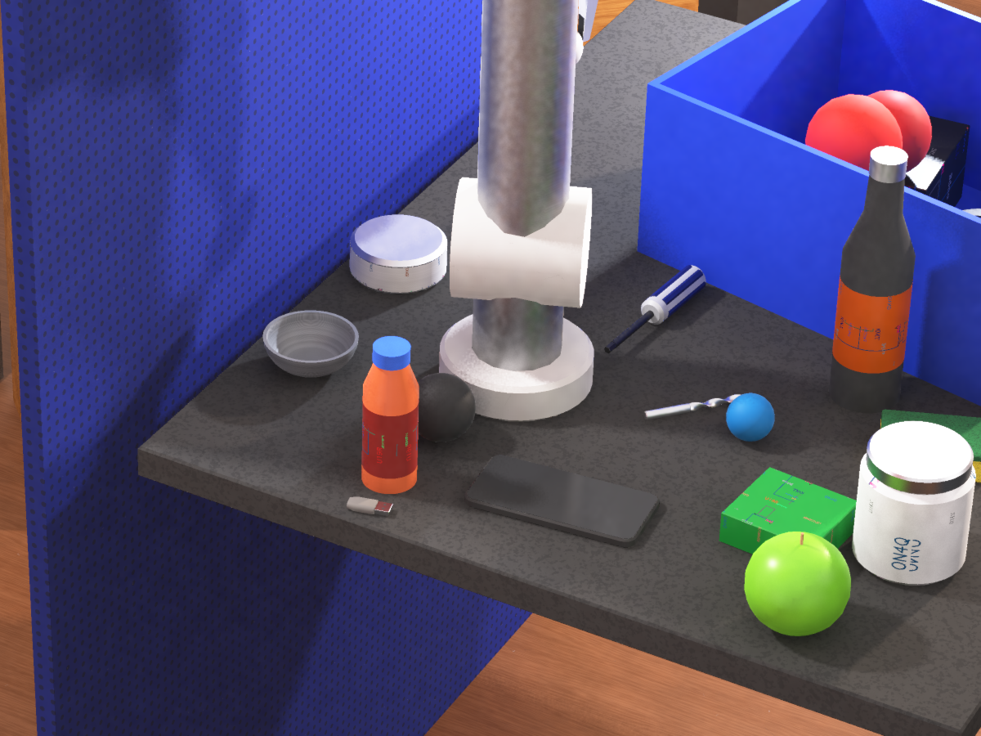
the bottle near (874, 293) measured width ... 0.06 m.
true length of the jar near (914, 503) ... 0.13 m.
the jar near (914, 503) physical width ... 0.09 m.
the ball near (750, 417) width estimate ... 0.04 m.
